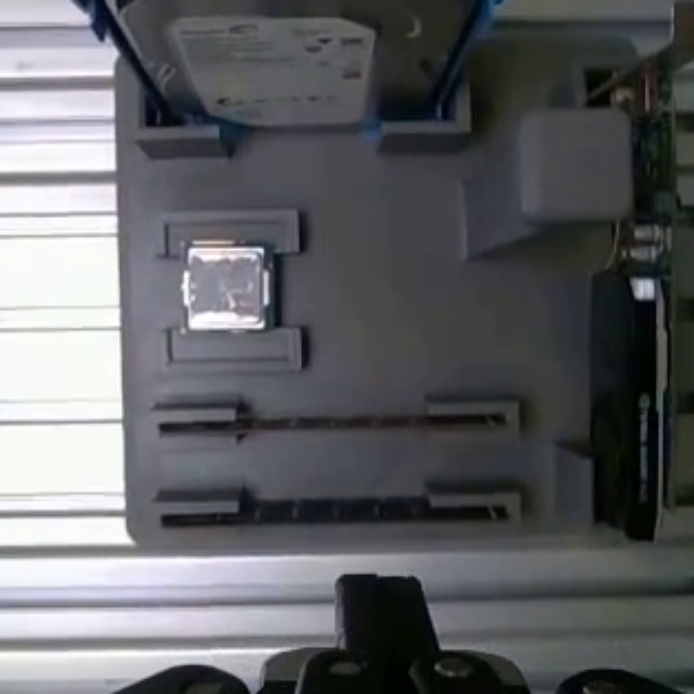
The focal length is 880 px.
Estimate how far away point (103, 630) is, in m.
0.370
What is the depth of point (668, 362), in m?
0.288
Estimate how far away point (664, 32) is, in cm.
36.7
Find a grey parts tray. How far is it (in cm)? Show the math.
Location: (402, 402)
Edge pixels: (359, 134), (372, 539)
Size in the image = sqrt((372 - 359)^2 + (539 - 134)^2) = 405 px
Actual size: about 16.7 cm
Distance from the camera = focal length * actual size / size in the image = 880 * 16.7 / 405 = 36.3 cm
